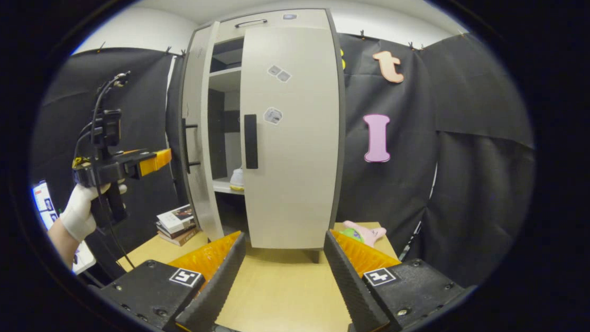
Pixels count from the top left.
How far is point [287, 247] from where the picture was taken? Roughly 514 mm
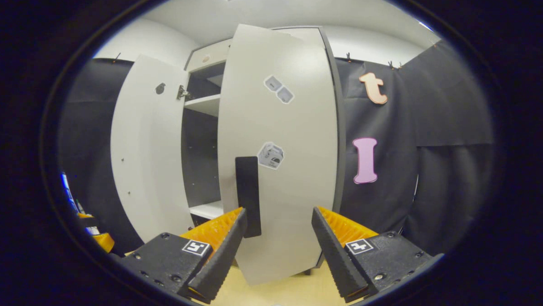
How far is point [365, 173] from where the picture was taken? Roughly 757 mm
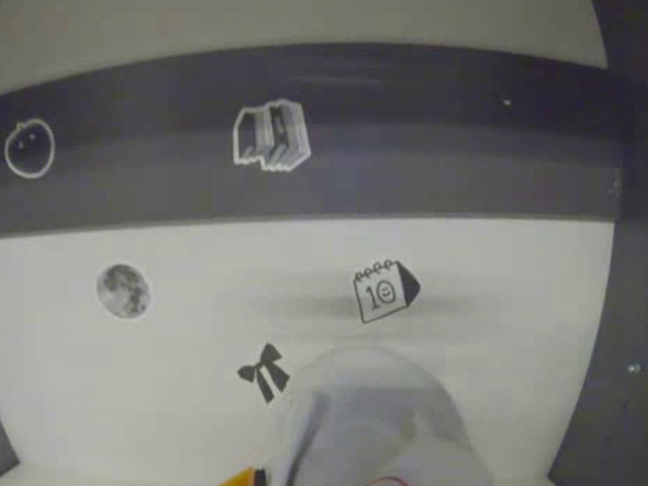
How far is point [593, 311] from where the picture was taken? Roughly 283 mm
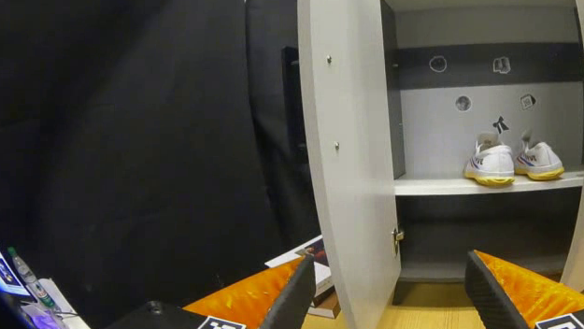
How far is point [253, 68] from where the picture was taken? Roughly 1079 mm
